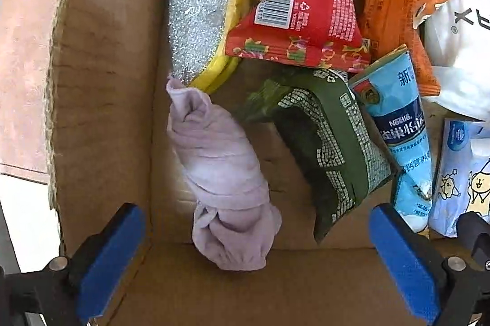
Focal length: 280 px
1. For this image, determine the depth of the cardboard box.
0.110 metres
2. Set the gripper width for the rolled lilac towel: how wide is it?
0.045 metres
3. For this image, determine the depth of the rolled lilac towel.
0.153 metres
